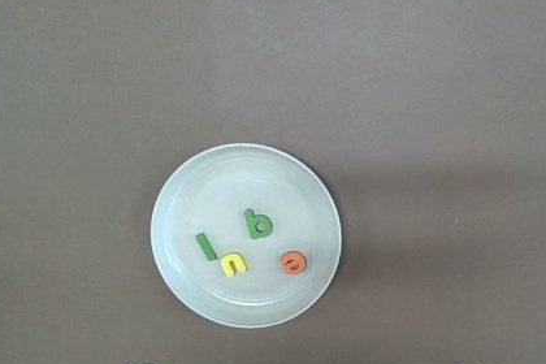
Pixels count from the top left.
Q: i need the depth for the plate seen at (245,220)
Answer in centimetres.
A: 53.8 centimetres.
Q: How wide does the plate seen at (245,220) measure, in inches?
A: 7.8 inches.
